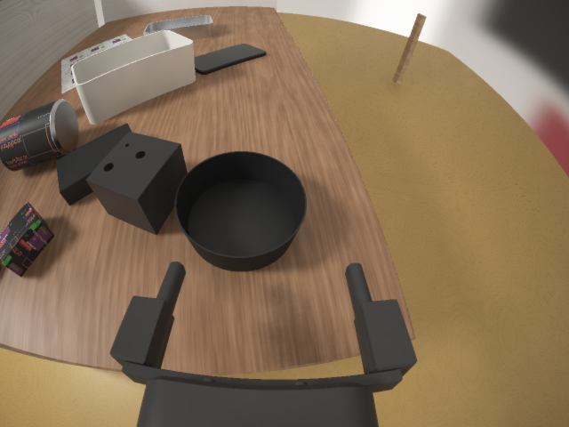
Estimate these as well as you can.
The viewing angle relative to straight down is 35 deg.
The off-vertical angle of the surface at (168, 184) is 0 deg.
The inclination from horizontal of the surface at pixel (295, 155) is 0 deg.
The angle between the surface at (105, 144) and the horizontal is 0 deg.
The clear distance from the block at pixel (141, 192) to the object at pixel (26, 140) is 11.1 centimetres.
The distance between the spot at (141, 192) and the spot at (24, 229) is 14.3 centimetres.
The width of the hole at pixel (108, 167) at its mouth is 1.0 centimetres.
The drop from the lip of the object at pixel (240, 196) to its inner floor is 3.4 centimetres.
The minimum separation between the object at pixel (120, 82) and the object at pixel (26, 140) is 1.8 centimetres.
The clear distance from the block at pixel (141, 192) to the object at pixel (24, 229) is 6.9 centimetres.
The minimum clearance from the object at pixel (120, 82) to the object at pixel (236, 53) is 0.7 centimetres.
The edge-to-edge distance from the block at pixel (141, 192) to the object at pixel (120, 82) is 14.1 centimetres.
